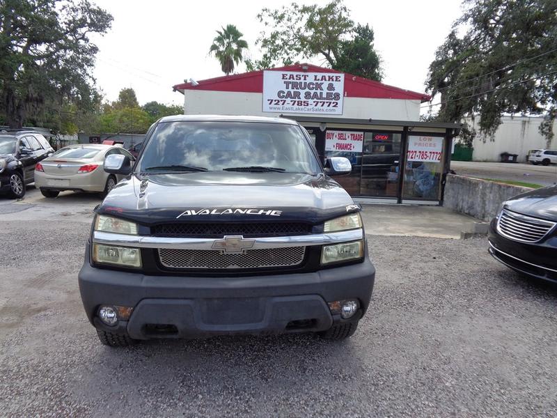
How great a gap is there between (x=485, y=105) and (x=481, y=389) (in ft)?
78.3

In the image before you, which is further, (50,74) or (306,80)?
(50,74)

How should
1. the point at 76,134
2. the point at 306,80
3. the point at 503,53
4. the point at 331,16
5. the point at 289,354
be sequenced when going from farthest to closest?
the point at 76,134 → the point at 331,16 → the point at 503,53 → the point at 306,80 → the point at 289,354

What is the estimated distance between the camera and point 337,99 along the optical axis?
15664mm

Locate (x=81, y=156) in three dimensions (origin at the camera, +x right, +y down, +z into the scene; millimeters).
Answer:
(-5295, -1415, 10836)

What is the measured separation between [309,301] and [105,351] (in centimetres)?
171

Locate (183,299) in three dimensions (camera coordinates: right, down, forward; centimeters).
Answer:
(-56, 54, 239)

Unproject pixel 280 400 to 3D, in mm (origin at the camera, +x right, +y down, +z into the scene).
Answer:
(15, 1200, 2527)

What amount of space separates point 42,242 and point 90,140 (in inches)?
1269

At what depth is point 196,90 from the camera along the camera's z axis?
16016 mm

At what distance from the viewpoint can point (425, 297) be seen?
14.3ft

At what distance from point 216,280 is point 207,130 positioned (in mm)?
1901

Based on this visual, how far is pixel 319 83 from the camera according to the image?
1557 cm

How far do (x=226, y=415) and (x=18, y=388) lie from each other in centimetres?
138

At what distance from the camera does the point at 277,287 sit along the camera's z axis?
8.02ft

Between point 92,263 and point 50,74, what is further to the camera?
point 50,74

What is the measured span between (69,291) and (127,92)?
3042 inches

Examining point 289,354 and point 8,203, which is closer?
point 289,354

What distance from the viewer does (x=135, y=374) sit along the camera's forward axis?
2.77 m

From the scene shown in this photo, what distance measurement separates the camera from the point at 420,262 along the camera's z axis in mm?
5715

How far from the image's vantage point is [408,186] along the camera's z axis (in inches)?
493

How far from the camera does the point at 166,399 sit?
250cm

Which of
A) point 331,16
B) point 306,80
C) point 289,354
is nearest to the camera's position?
point 289,354
